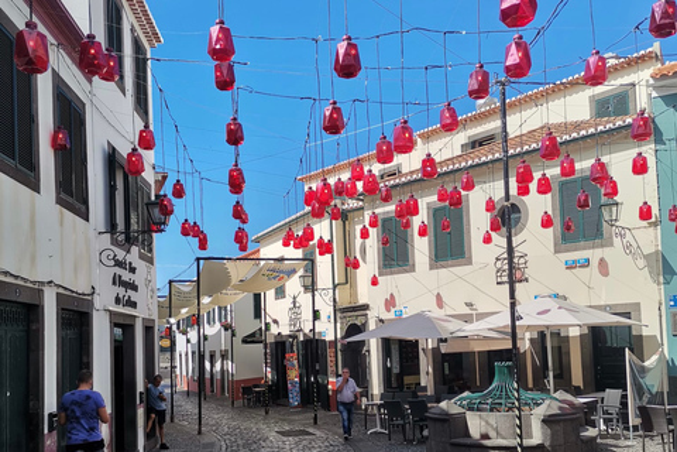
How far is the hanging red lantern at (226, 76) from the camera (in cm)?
891.4
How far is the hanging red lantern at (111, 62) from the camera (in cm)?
869.5
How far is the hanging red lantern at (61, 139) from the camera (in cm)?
1031.6
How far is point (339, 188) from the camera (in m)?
14.836
